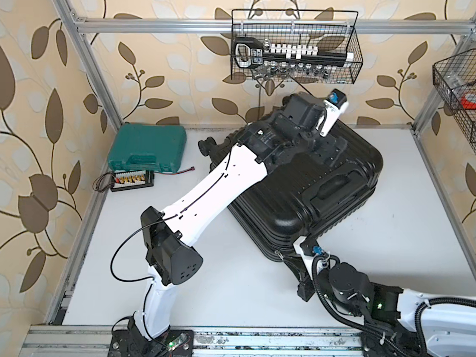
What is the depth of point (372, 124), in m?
1.269
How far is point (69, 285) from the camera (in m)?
0.880
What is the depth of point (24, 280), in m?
0.769
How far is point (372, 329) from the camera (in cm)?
59.5
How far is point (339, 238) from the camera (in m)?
0.935
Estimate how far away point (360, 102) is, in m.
1.170
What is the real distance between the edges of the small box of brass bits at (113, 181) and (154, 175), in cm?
13.8
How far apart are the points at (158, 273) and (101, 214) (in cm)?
55.7
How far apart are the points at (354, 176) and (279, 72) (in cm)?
36.7
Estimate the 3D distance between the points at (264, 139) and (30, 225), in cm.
64.3
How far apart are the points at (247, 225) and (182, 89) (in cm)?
57.3
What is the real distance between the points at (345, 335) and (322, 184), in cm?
37.9
